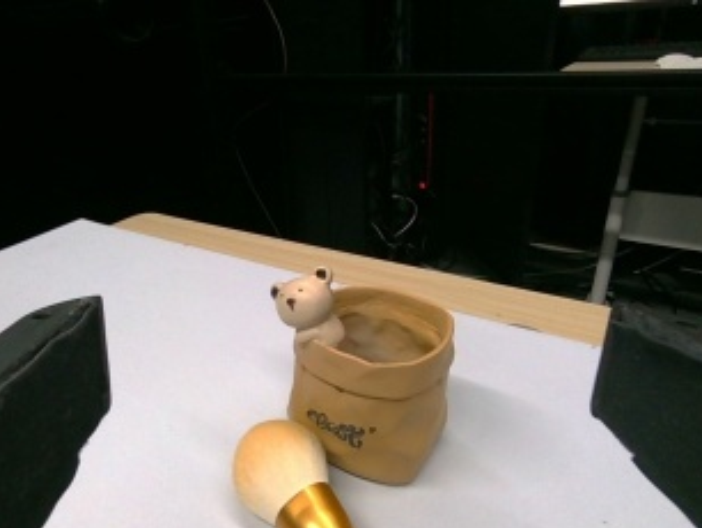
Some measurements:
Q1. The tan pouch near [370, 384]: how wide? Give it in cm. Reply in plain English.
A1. It measures about 7.3 centimeters.

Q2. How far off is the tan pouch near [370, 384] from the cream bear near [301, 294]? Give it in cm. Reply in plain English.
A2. The distance is about 5.0 centimeters.

